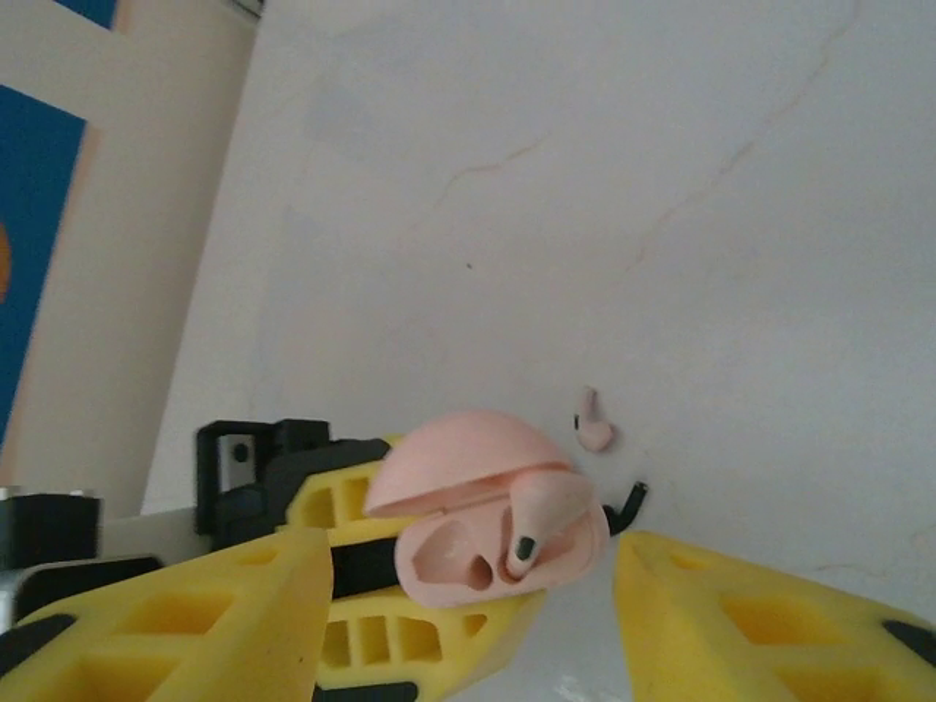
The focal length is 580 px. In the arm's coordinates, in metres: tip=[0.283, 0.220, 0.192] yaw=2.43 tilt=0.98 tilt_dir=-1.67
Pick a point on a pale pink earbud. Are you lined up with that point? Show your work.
Pale pink earbud: at (547, 497)
Where the gripper would land, going straight down: (563, 550)
Offset right in the picture ≈ -0.001 m
Offset up in the picture ≈ 0.010 m
Picture right, in the arm's axes = (cos(yaw), sin(yaw)) = (cos(2.43), sin(2.43)) = (-0.757, 0.653)
Picture up, in the arm's axes = (-sin(yaw), cos(yaw)) = (-0.653, -0.757)
Move = offset right × picture right + offset up × picture up = -0.001 × (-0.757, 0.653) + 0.010 × (-0.653, -0.757) = (-0.006, -0.008) m
New position = tip + move = (0.283, 0.220) + (-0.006, -0.008) = (0.277, 0.212) m
Distance to move = √((-0.006)² + (-0.008)²) = 0.010 m
Lined up (within 0.02 m)? 0.010 < 0.02, so yes
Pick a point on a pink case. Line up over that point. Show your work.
Pink case: at (449, 471)
Where the gripper would land, going straight down: (563, 550)
Offset right in the picture ≈ -0.015 m
Offset up in the picture ≈ 0.015 m
Picture right, in the arm's axes = (cos(yaw), sin(yaw)) = (cos(2.43), sin(2.43)) = (-0.757, 0.653)
Picture up, in the arm's axes = (-sin(yaw), cos(yaw)) = (-0.653, -0.757)
Move = offset right × picture right + offset up × picture up = -0.015 × (-0.757, 0.653) + 0.015 × (-0.653, -0.757) = (0.002, -0.021) m
New position = tip + move = (0.283, 0.220) + (0.002, -0.021) = (0.285, 0.199) m
Distance to move = √(0.002² + (-0.021)²) = 0.021 m
Lined up before moving (within 0.02 m)? 0.021 ≥ 0.02, so no
